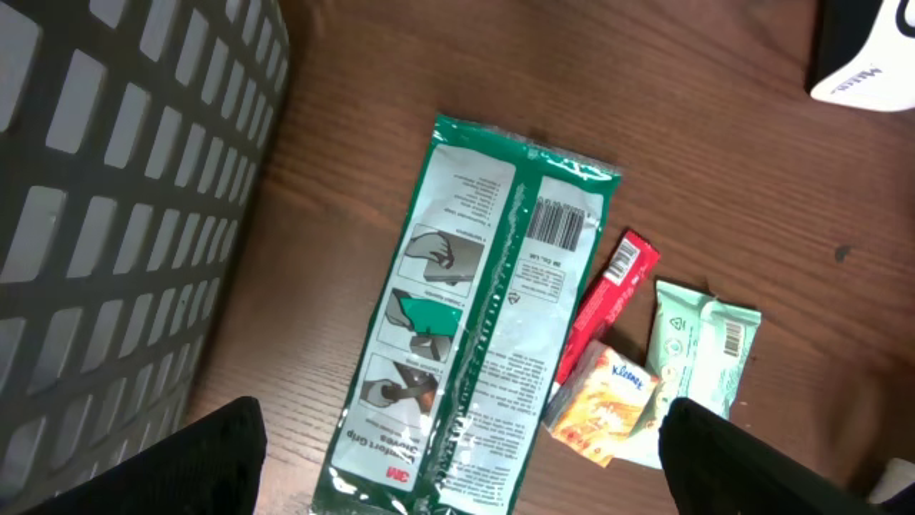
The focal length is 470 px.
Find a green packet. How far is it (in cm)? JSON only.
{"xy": [431, 448], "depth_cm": 31.9}
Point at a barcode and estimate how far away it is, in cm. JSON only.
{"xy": [558, 221], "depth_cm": 32.8}
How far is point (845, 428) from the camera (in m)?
0.366
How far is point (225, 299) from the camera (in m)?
0.328
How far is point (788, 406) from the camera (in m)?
0.362
